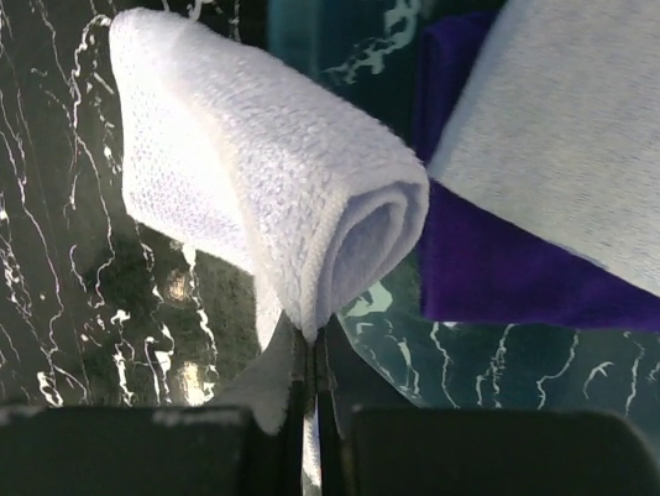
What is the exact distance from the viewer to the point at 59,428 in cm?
3.2

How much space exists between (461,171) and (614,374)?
153 mm

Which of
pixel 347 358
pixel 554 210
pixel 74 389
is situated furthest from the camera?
pixel 74 389

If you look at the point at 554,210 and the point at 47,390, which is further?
the point at 47,390

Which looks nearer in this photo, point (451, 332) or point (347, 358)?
point (347, 358)

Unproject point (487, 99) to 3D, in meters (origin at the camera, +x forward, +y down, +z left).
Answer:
(0.197, -0.060, -0.063)

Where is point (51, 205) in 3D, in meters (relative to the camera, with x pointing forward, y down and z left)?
(0.356, -0.032, 0.209)

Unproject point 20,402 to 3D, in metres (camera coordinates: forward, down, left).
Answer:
(0.476, 0.157, 0.314)

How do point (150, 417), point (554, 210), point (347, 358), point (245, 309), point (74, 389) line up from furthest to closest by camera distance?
point (74, 389)
point (245, 309)
point (554, 210)
point (347, 358)
point (150, 417)

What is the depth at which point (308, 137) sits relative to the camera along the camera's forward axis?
5.45 inches

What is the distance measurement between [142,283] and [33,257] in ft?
0.35

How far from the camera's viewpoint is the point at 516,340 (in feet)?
0.92

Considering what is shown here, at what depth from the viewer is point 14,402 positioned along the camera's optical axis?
481 mm

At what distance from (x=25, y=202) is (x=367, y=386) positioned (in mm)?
371

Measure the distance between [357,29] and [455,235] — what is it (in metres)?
0.11

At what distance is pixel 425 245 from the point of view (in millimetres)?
241

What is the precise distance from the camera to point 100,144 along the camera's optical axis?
31.9 cm

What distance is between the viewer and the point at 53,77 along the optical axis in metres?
0.31

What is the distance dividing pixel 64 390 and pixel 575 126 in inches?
18.24

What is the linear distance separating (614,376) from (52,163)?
38.6 centimetres

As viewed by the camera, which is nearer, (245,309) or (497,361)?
(497,361)

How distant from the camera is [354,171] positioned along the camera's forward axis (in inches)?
5.04

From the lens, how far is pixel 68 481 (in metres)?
0.03
